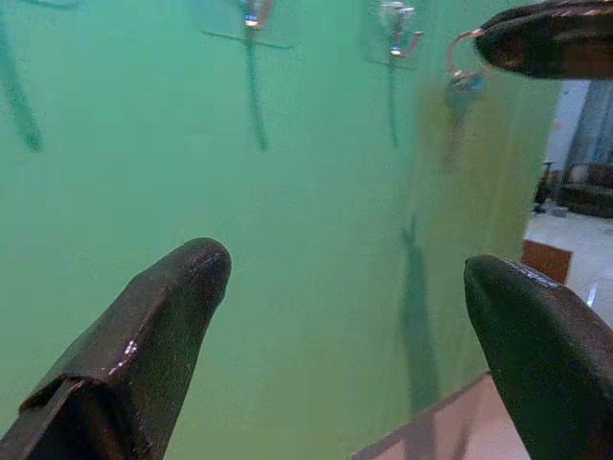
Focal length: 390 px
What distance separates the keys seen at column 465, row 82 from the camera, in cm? 31.5 cm
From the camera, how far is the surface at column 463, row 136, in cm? 33.4 cm
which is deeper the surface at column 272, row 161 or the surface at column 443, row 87 the surface at column 443, row 87
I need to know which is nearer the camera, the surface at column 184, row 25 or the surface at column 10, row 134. the surface at column 10, row 134
